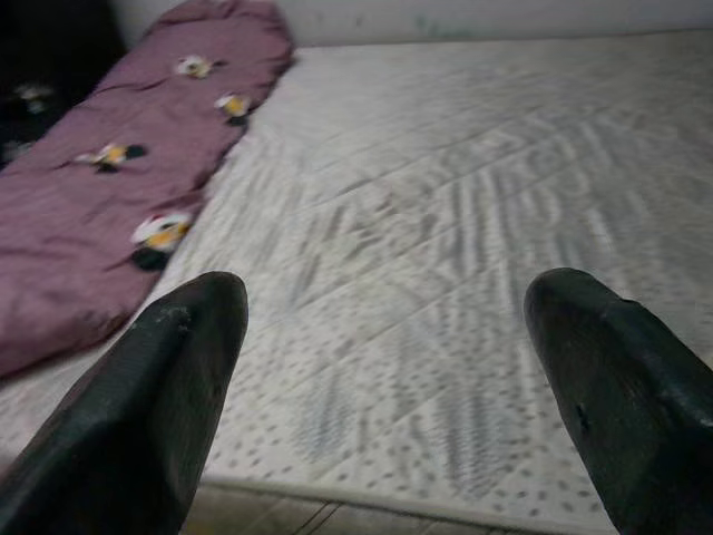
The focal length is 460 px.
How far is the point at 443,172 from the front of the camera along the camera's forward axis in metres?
0.81

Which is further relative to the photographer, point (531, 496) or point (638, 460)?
point (531, 496)

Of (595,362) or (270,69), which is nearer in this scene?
(595,362)

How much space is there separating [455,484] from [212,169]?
70.4 cm

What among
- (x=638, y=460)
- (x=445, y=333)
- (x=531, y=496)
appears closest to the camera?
(x=638, y=460)

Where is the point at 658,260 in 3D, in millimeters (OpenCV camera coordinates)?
(401, -10, 600)

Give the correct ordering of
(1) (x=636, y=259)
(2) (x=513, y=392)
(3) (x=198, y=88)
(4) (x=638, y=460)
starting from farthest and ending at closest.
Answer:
(3) (x=198, y=88), (1) (x=636, y=259), (2) (x=513, y=392), (4) (x=638, y=460)

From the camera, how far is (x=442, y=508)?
393 mm

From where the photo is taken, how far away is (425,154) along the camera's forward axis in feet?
2.82

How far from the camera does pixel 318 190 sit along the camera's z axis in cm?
79.6

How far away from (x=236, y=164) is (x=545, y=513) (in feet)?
2.50

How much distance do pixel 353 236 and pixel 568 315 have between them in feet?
2.00

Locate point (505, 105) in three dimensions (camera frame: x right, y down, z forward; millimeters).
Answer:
(326, -356, 995)

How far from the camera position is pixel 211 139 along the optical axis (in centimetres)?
94.5

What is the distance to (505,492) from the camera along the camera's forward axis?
1.306 ft

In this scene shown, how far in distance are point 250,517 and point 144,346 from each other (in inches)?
16.54

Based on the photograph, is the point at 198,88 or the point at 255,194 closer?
the point at 255,194

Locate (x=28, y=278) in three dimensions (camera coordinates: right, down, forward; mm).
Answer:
(-467, 15, 647)

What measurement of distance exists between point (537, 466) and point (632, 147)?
2.194ft

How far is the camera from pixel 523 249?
63.7 centimetres

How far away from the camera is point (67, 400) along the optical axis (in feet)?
0.20

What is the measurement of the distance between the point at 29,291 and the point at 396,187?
54.3cm

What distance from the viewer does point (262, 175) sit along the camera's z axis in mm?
849
